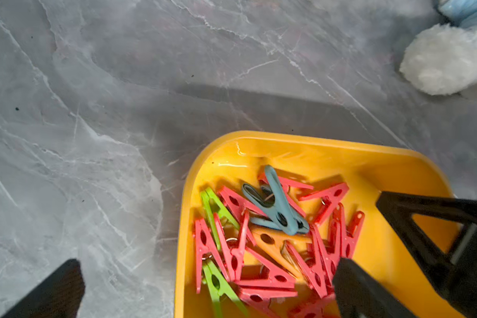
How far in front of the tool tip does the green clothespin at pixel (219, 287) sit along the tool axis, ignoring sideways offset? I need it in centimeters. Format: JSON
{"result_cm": 7.5}

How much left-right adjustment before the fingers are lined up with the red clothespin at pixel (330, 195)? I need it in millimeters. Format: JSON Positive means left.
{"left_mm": -116}

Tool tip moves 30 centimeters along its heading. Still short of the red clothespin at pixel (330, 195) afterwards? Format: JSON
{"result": false}

